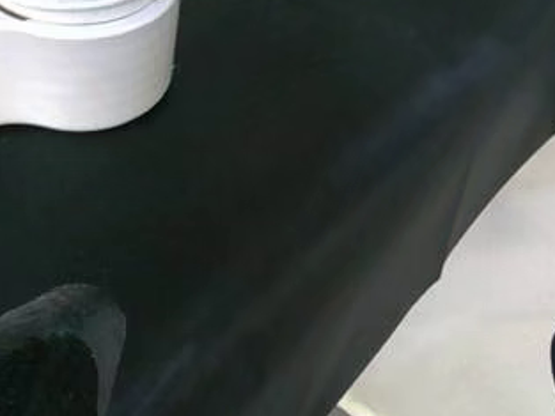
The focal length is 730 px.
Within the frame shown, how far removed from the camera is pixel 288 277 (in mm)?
245

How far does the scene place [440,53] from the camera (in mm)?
322

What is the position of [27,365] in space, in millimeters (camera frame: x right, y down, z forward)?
(-26, 17, 75)

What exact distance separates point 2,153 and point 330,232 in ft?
0.381

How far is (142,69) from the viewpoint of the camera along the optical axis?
0.242 m

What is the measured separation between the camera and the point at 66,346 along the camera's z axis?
0.267 ft

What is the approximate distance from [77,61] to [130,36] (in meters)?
0.019

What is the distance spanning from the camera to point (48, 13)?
0.210 meters

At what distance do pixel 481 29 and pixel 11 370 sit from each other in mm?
312

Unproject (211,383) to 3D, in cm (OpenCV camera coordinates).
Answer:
(-2.0, 5.5, 22.2)

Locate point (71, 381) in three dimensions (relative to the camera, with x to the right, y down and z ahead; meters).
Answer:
(-0.023, 0.020, 0.081)

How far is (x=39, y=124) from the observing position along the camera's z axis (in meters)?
0.249

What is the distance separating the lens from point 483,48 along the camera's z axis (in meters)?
0.333

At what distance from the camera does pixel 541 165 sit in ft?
1.794

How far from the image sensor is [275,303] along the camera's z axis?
24.1 centimetres
